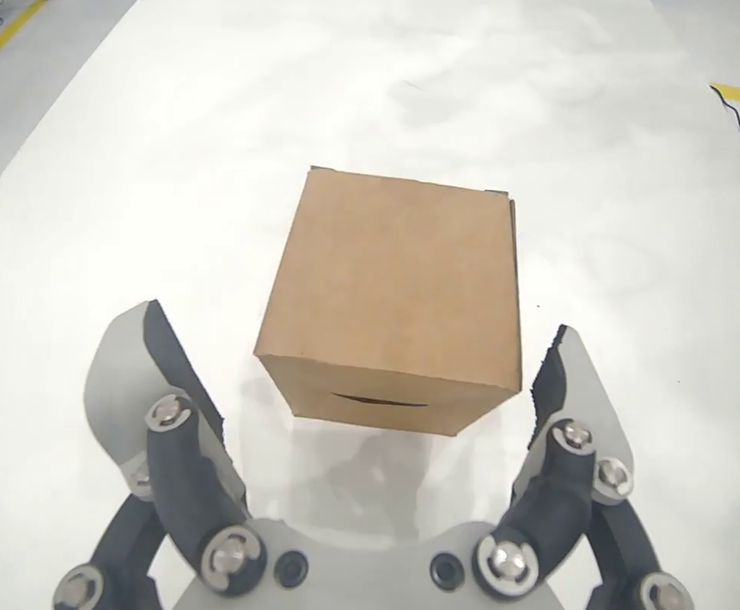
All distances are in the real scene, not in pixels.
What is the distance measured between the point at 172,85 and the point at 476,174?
0.259m

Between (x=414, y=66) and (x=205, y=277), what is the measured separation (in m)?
0.262

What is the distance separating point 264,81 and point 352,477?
31.1 centimetres

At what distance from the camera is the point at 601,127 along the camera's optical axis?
29.5 centimetres

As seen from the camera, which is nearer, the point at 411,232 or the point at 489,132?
the point at 411,232

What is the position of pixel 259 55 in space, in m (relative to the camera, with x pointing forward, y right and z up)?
(0.321, -0.099, 0.223)

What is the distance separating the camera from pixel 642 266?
22.9 centimetres

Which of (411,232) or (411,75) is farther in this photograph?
(411,75)

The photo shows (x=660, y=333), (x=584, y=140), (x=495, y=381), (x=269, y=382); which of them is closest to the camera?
(x=495, y=381)

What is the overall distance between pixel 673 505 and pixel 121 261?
32.0 cm

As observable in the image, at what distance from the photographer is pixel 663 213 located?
9.94 inches

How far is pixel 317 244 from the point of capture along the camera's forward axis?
0.124 m

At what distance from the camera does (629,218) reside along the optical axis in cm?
24.8

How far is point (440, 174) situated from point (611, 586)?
243 millimetres

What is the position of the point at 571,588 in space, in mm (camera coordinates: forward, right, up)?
(142, 84, -118)

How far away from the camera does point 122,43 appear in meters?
0.327

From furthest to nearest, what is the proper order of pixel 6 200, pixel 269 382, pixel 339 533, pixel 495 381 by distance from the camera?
pixel 6 200 → pixel 269 382 → pixel 339 533 → pixel 495 381

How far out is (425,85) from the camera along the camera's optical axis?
310 mm

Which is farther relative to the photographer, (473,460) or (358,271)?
(473,460)

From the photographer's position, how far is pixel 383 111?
0.953 ft

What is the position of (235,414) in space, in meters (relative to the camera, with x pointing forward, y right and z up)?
(0.174, -0.065, -0.053)

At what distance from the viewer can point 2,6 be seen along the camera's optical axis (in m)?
1.657

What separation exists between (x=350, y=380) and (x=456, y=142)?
0.230 m
